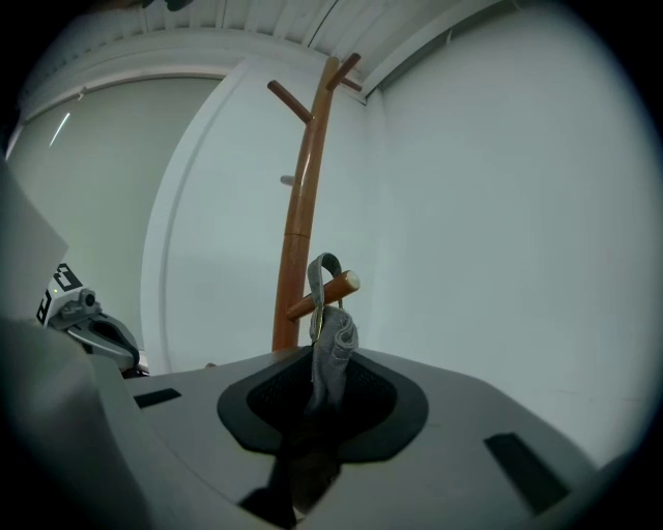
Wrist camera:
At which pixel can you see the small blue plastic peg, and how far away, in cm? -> I don't see any small blue plastic peg in this image.
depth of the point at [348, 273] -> 11.7 centimetres
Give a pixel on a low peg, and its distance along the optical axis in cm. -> [337, 287], 11.8 centimetres
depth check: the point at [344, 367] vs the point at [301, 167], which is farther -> the point at [301, 167]
